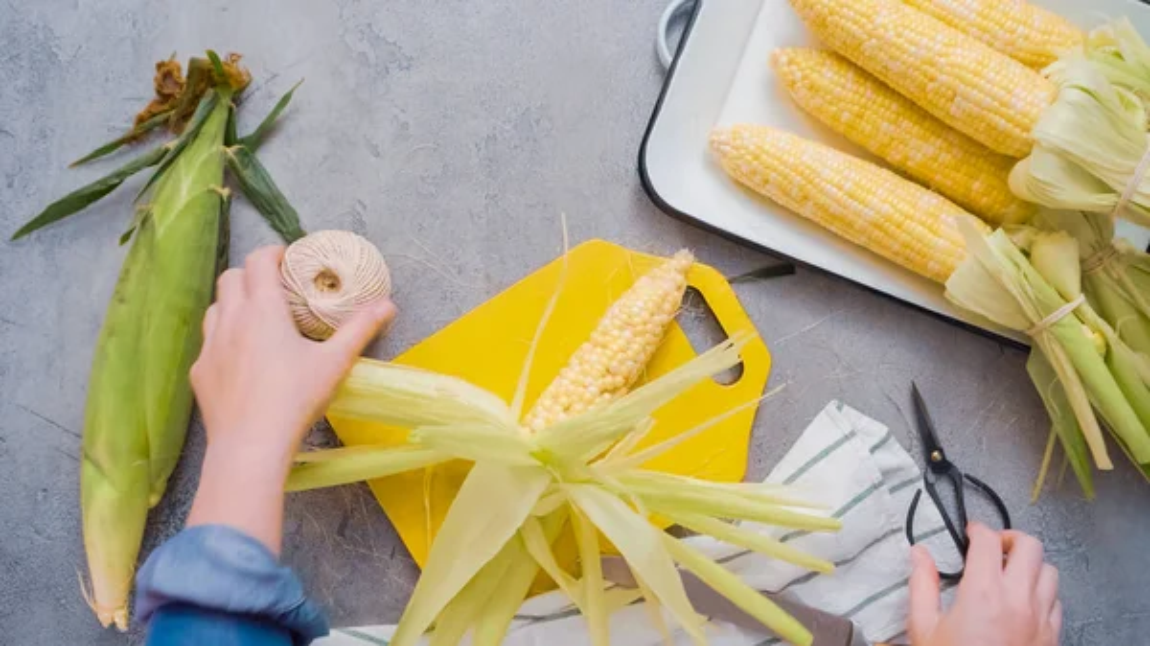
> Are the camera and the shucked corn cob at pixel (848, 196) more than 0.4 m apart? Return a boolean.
True
